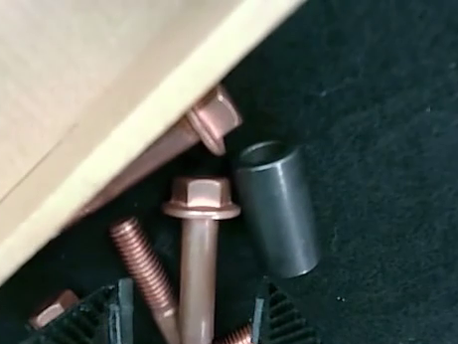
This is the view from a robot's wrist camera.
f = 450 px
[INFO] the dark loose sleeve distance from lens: 4.7 inches
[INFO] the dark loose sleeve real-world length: 1.5 inches
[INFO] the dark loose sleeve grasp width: 0.7 inches
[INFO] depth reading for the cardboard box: 4.6 inches
